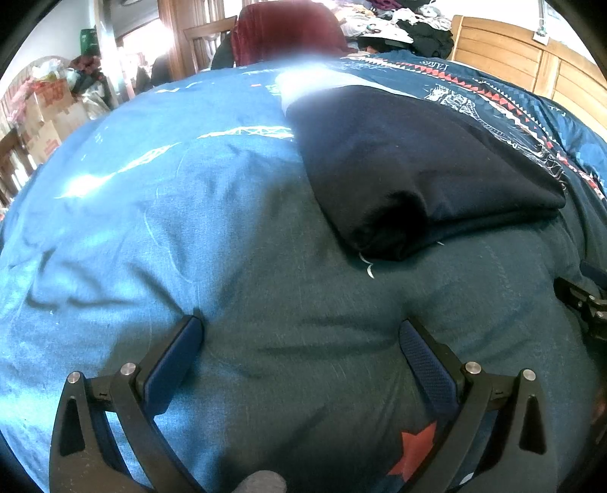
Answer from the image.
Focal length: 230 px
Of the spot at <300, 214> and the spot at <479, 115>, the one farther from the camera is the spot at <479, 115>.
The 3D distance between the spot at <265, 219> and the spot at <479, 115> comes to forty-three centimetres.
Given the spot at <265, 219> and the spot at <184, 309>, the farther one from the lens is the spot at <265, 219>.
